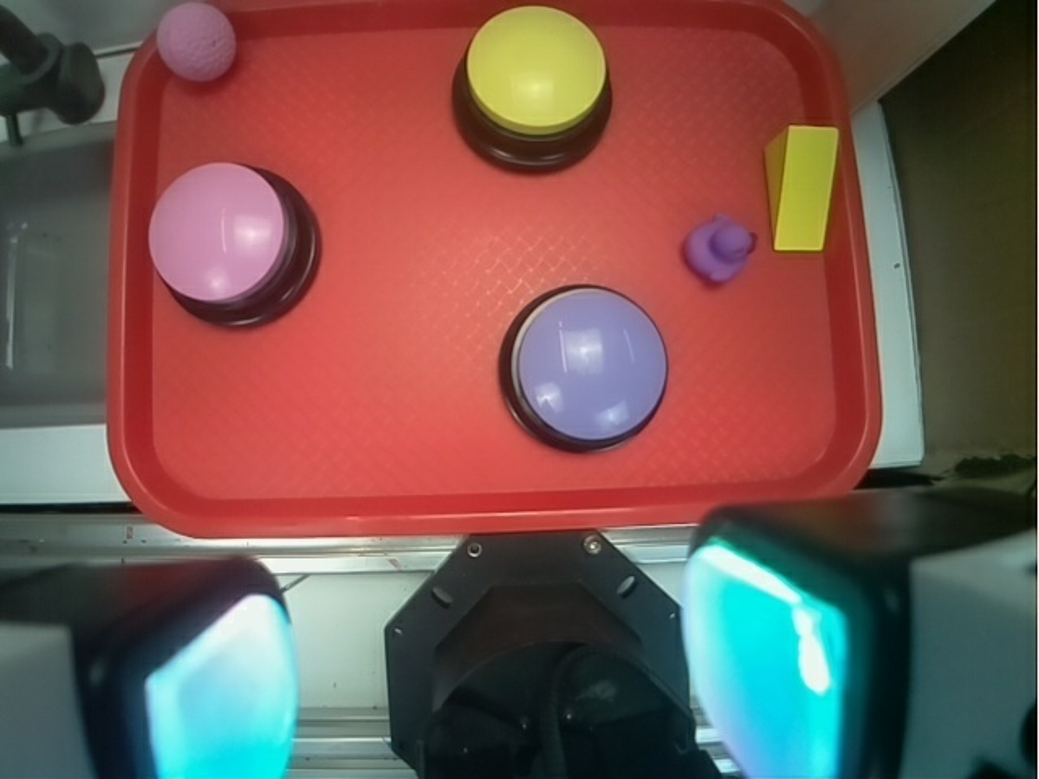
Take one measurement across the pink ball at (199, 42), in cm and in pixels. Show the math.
Real size ≈ 4.1 cm
Edges: (156, 42), (236, 42)
Size in pixels = 236 − 156 = 80 px
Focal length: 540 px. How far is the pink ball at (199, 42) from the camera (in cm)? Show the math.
Distance from the camera = focal length × real size / size in pixels = 540 × 4.1 / 80 = 27.7 cm
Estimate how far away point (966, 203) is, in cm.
27.3
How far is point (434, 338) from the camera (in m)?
0.289
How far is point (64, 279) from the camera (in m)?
0.296
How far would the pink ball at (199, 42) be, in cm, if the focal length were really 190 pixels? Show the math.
Distance from the camera = focal length × real size / size in pixels = 190 × 4.1 / 80 = 9.7 cm
